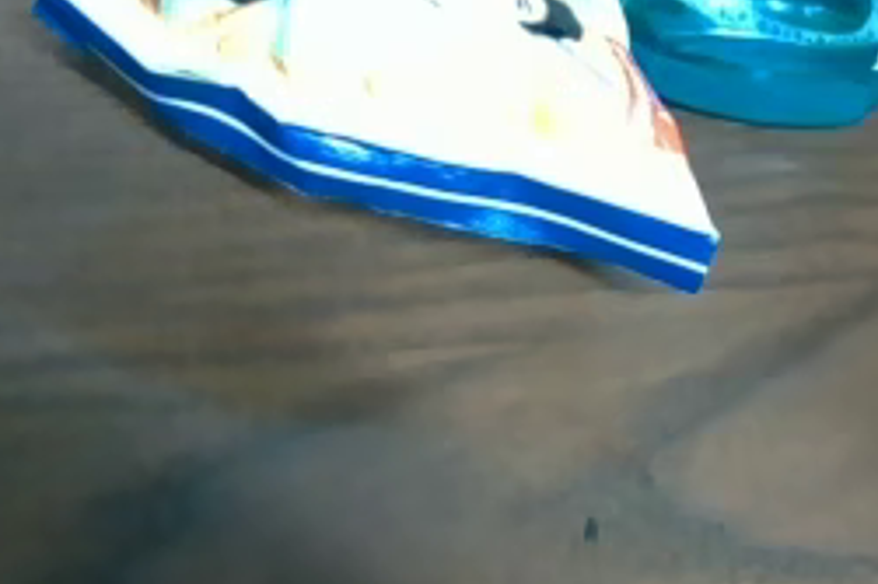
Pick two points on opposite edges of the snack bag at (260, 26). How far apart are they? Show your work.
Real span ≈ 11.8 cm
Edge pixels: (50, 26), (624, 26)
Span in the image = 624 - 50 = 574 px
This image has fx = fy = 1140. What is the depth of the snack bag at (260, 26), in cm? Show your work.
Depth = focal length * real span / span in the image = 1140 * 11.8 / 574 = 23.4 cm
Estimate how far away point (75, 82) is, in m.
0.241
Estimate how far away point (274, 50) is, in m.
0.208
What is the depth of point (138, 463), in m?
0.216
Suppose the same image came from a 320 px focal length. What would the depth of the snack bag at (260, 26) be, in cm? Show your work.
Depth = focal length * real span / span in the image = 320 * 11.8 / 574 = 6.6 cm
